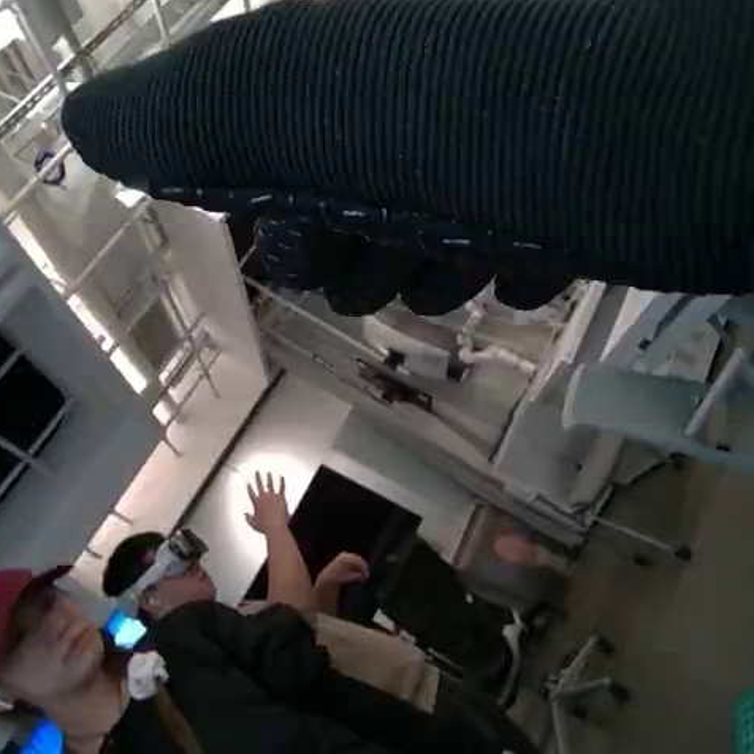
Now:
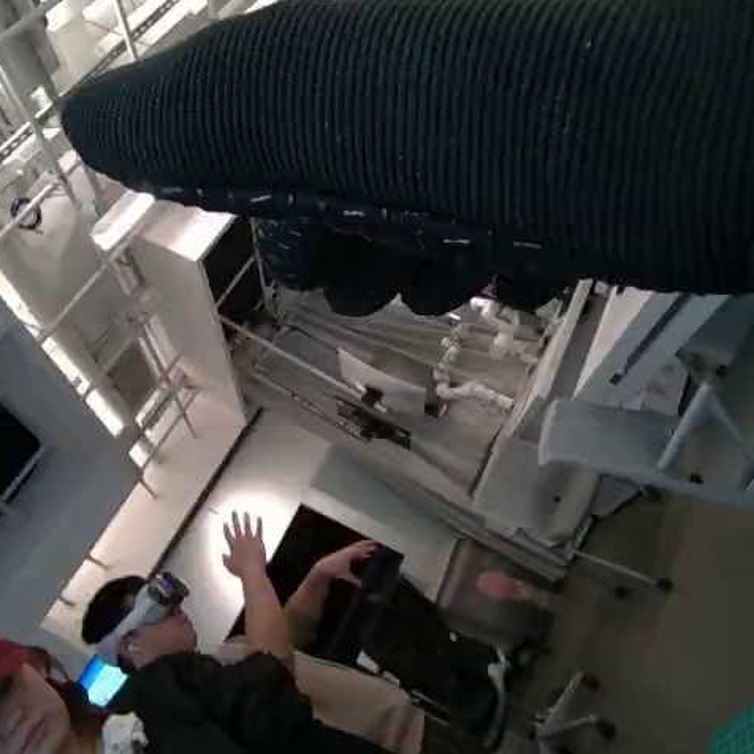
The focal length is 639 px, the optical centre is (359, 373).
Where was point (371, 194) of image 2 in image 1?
on the gripper
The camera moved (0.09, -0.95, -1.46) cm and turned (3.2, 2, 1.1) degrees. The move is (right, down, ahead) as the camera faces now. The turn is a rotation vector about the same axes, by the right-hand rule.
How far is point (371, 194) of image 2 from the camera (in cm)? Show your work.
Match in image 1: it moves with the camera, so can't triangulate
Estimated depth: about 7.8 cm
